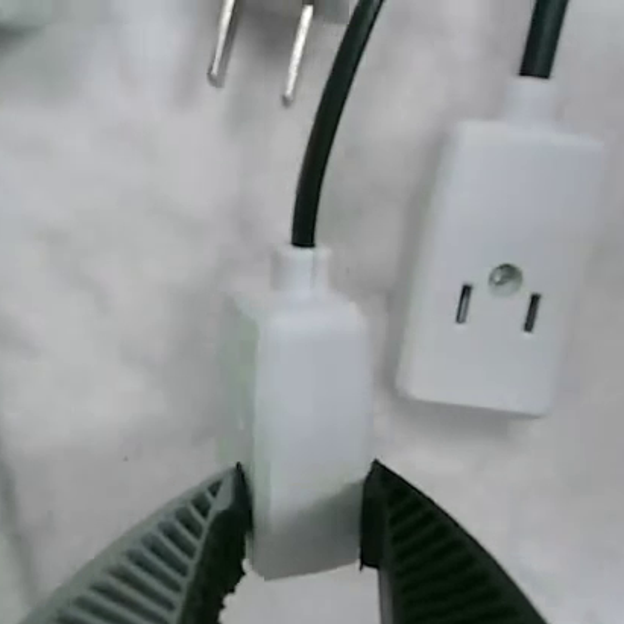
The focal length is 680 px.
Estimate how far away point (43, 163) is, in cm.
13.1
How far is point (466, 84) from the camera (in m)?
0.123
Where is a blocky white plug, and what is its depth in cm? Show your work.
Location: (296, 365)
Opposite edges: (296, 249), (296, 574)
Span in the image = 574 − 249 = 325 px
Physical span ≈ 5.5 cm
Depth = focal length × physical span ÷ span in the image = 680 × 5.5 ÷ 325 = 11.5 cm
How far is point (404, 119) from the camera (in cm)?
12.6
